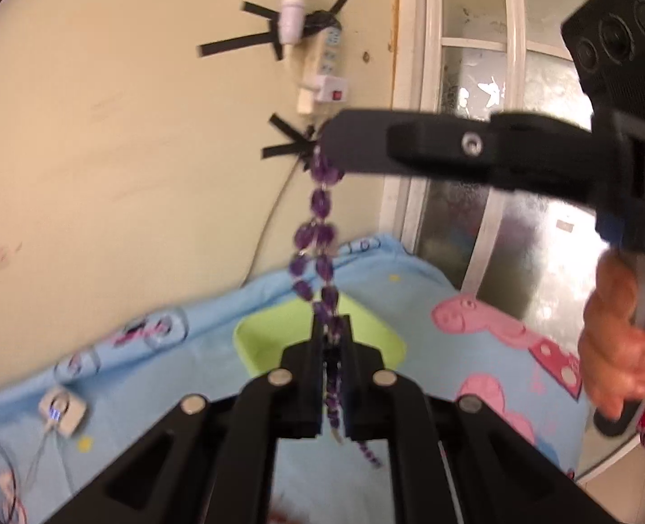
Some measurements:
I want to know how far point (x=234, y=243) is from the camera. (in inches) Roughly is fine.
17 in
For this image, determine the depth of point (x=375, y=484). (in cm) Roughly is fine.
21 cm
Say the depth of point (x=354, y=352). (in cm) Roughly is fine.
9 cm
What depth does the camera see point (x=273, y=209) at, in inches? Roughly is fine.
18 in
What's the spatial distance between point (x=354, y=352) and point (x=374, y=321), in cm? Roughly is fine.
28 cm
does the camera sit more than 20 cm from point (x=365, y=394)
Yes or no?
no
